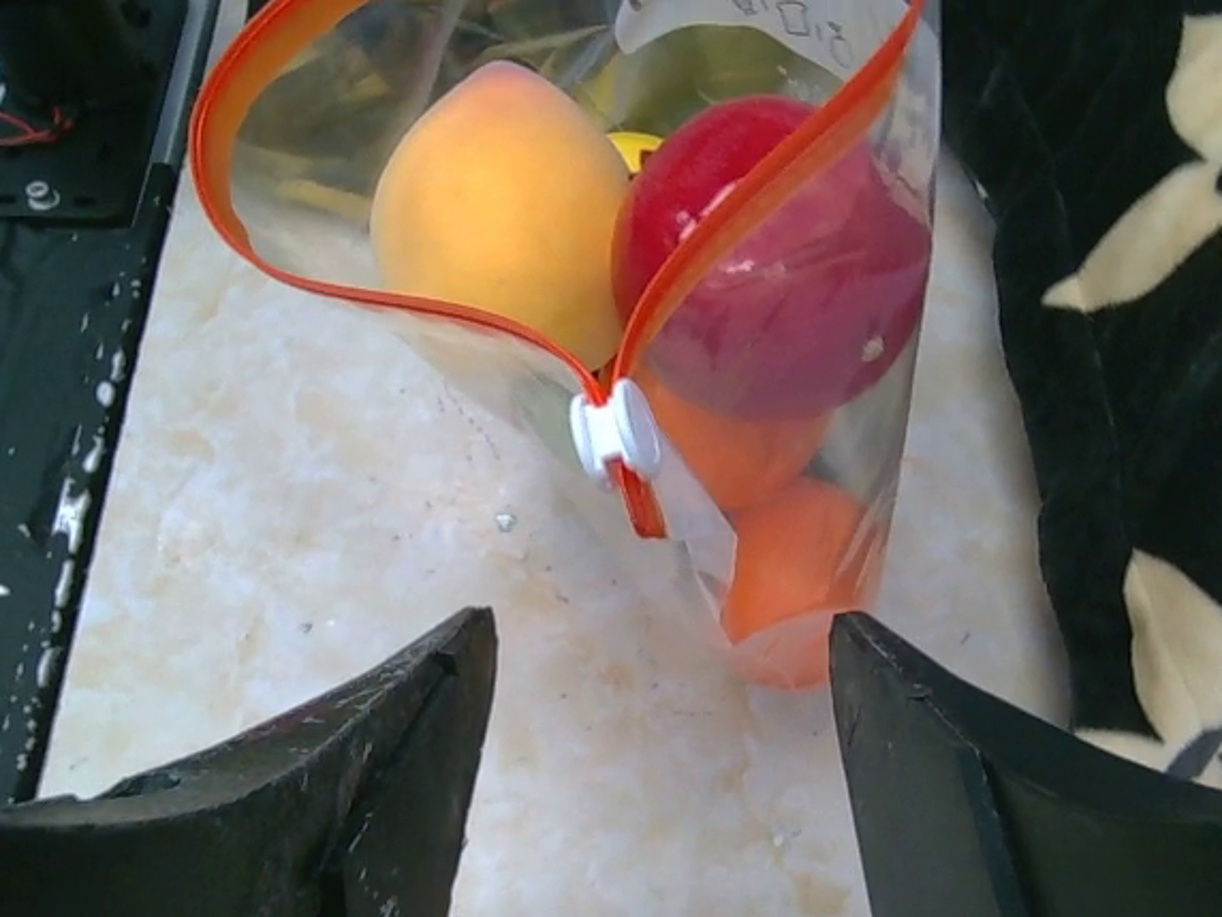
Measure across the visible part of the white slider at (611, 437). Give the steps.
Real size ~ 1.3 cm
Opposite edges: (578, 448), (655, 423)
Apparent size = sqrt((655 - 578)**2 + (448 - 423)**2) = 81 px
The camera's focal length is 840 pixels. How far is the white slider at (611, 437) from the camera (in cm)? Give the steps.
Distance from the camera = focal length * real size / apparent size = 840 * 1.3 / 81 = 13.5 cm
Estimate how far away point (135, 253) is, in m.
0.41
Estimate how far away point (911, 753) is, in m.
0.10
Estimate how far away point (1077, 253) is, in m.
0.37
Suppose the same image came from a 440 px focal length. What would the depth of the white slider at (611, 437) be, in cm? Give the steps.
Distance from the camera = focal length * real size / apparent size = 440 * 1.3 / 81 = 7.1 cm
